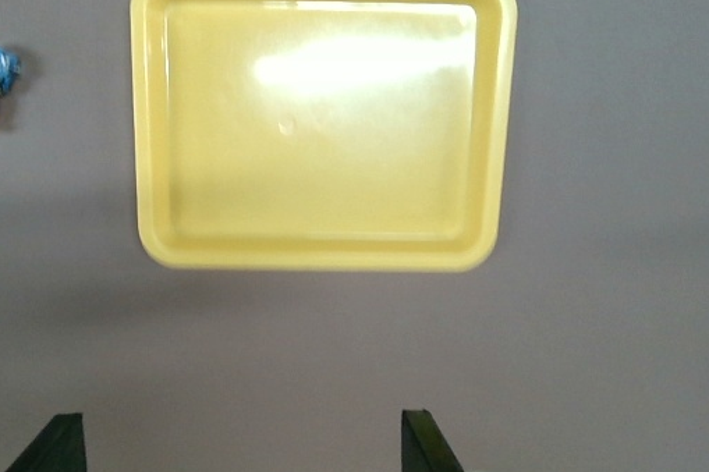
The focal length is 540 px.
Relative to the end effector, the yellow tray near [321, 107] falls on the right.
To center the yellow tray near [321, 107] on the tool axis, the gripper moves 5.3 centimeters right and 12.8 centimeters up.
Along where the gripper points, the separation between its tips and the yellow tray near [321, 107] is 35.3 centimeters.
